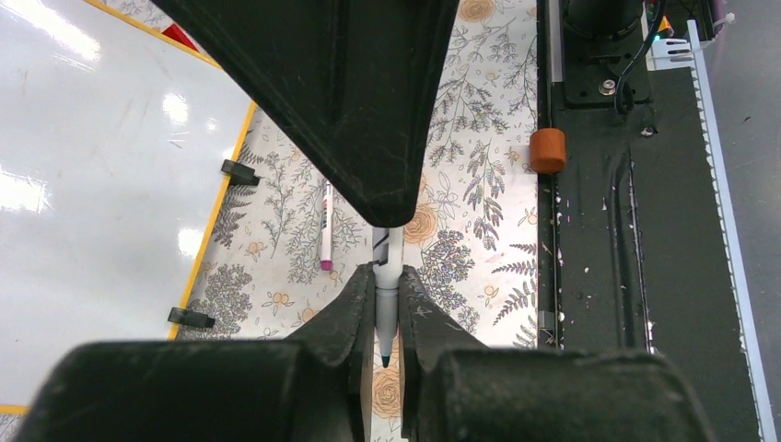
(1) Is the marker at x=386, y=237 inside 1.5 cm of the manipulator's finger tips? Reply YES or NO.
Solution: NO.
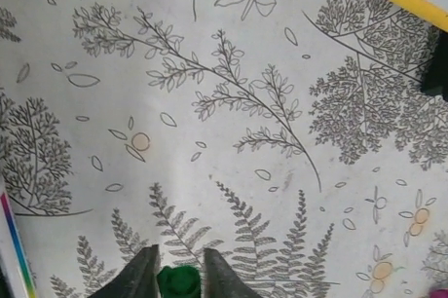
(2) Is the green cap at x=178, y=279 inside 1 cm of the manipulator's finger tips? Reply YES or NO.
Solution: NO.
